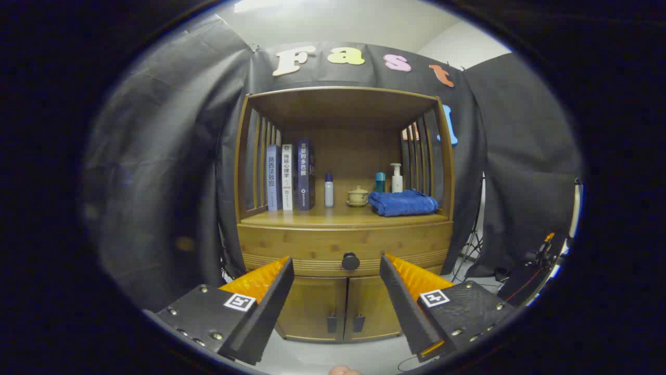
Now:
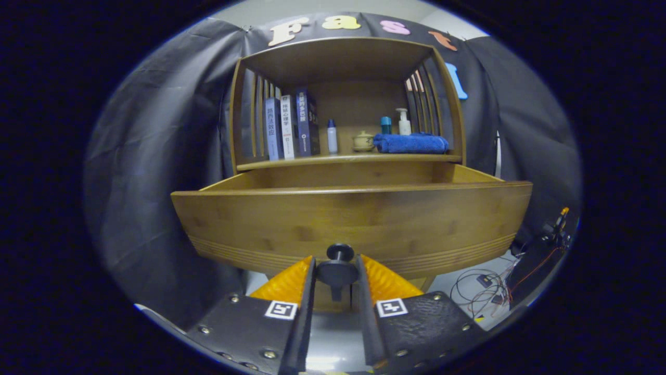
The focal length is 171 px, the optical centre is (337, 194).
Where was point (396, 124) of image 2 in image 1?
[389, 179]
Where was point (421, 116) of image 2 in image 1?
[414, 172]
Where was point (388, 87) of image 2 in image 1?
[385, 138]
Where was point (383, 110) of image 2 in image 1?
[377, 159]
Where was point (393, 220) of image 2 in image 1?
hidden
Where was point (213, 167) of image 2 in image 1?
[207, 204]
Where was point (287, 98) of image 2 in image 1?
[289, 147]
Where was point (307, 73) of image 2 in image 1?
[310, 120]
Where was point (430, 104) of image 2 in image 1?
[424, 160]
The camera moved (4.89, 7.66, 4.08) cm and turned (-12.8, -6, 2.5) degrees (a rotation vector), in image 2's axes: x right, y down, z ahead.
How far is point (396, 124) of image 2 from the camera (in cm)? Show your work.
Same point in image 1: (389, 179)
Lens distortion: too large to triangulate
Depth by eye ≈ 61.5 cm
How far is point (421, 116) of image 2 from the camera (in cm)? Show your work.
Same point in image 1: (414, 172)
Lens distortion: too large to triangulate
Depth by eye ≈ 47.9 cm
